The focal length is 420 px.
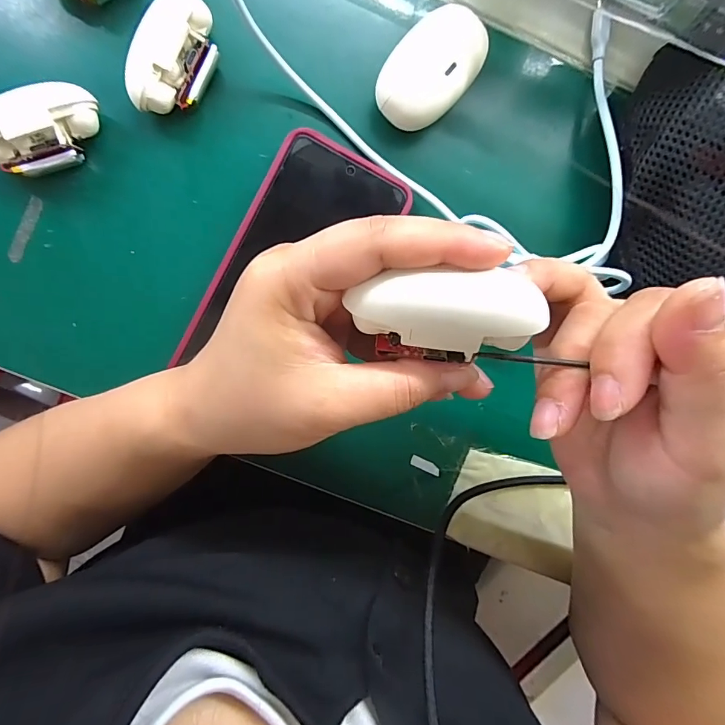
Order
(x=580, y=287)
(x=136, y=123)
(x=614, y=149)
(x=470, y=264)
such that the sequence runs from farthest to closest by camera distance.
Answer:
(x=614, y=149) → (x=136, y=123) → (x=580, y=287) → (x=470, y=264)

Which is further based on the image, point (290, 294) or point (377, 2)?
point (377, 2)

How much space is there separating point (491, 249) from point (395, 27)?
194mm

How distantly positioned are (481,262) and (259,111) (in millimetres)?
181

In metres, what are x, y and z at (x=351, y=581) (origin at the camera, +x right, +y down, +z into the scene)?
(-0.008, 0.111, 0.229)

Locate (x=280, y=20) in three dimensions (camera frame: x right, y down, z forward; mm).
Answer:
(-48, -197, 224)

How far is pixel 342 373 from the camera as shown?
15.2 centimetres

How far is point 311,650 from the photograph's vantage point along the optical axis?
0.20 metres

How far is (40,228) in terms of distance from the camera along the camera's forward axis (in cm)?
22.3

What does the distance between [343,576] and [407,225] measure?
183mm

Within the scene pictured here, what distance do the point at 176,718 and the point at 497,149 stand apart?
12.46 inches

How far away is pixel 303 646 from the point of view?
20.2cm

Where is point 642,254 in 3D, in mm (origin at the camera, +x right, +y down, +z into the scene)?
(154, -63, 250)

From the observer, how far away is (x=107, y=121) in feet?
0.72

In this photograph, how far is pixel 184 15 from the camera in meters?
0.20

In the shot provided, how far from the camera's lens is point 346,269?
13.3 cm

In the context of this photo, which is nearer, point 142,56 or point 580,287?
point 580,287

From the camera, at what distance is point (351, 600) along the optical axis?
22.3 cm

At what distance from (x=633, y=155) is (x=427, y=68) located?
0.411ft

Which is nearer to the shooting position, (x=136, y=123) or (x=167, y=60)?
(x=167, y=60)

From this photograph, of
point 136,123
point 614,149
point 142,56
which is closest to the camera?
point 142,56

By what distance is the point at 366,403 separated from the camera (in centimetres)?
15.2

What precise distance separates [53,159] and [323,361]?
19.7 centimetres
